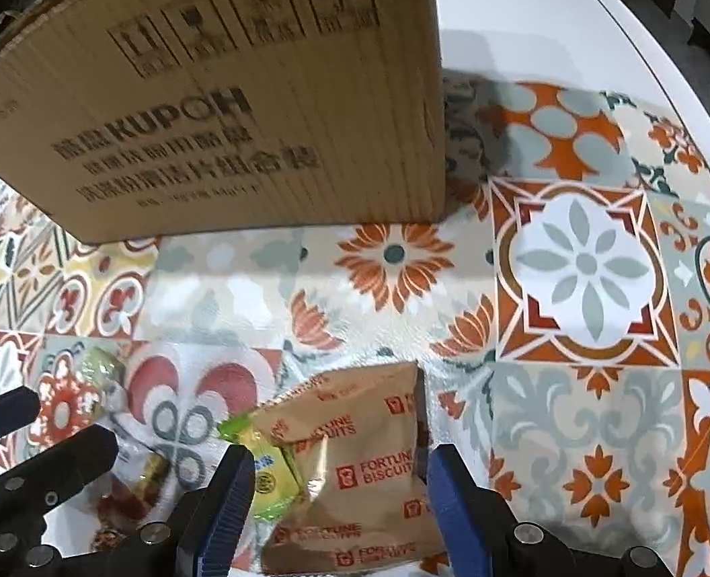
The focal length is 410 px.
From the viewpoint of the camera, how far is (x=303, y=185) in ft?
0.57

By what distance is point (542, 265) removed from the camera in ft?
0.57

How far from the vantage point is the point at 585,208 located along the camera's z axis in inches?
7.26

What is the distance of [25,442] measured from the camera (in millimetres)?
187

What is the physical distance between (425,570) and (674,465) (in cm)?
11.4

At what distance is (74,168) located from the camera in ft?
0.53

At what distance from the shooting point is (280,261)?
0.20 metres

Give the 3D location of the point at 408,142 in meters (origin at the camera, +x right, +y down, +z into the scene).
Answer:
(0.019, -0.053, 0.143)

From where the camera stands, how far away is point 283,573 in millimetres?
114

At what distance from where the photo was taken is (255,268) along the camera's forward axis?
204 mm

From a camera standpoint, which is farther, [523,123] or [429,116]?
[523,123]

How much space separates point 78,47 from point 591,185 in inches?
9.25

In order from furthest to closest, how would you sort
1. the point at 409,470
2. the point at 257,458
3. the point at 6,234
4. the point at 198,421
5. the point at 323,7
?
1. the point at 6,234
2. the point at 198,421
3. the point at 257,458
4. the point at 409,470
5. the point at 323,7

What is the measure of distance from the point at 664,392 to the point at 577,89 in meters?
0.20

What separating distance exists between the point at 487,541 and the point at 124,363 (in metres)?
0.20

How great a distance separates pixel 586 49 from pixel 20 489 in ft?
1.34

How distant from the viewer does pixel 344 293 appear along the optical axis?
0.19 m

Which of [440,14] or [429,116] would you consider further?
[440,14]

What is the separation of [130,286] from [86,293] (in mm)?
41

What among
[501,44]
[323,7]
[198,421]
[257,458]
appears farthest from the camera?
[501,44]

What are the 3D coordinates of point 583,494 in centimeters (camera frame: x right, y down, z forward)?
(9.0, 7.6, 12.8)

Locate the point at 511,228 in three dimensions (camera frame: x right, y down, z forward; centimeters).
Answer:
(7.4, -3.0, 18.7)

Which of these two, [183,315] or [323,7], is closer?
[323,7]
